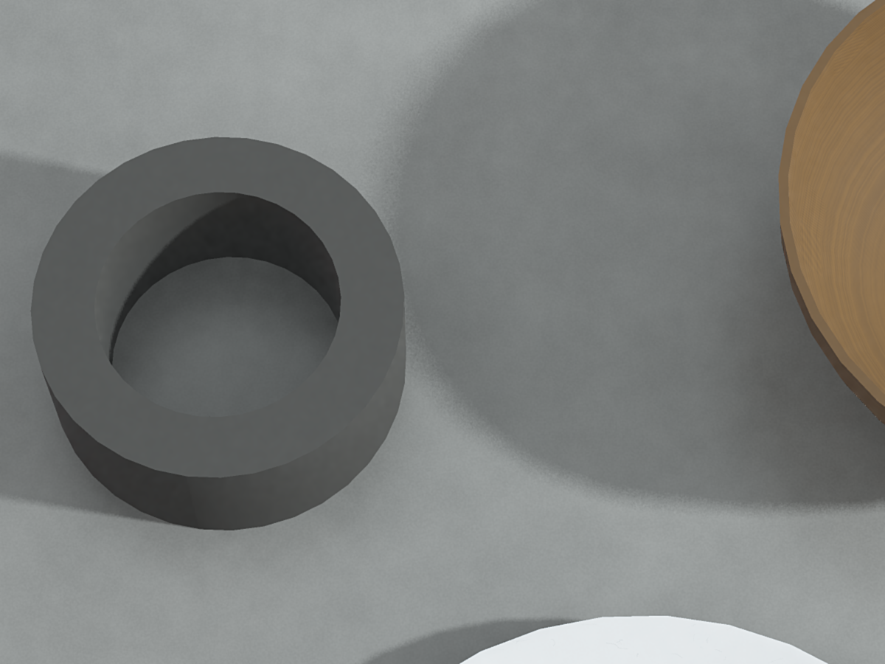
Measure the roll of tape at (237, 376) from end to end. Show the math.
Physical size ≈ 12.4 cm
Edge pixels: (171, 144), (279, 521)
Size in pixels = √((279 - 171)² + (521 - 144)²) = 392 px
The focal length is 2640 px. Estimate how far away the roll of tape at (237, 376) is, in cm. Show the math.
Depth = focal length × physical size / size in pixels = 2640 × 12.4 / 392 = 83.5 cm
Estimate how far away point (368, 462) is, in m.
0.843
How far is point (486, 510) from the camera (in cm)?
83.7
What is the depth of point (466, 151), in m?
0.889
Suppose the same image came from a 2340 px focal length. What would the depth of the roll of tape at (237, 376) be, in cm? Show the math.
Depth = focal length × physical size / size in pixels = 2340 × 12.4 / 392 = 74.0 cm
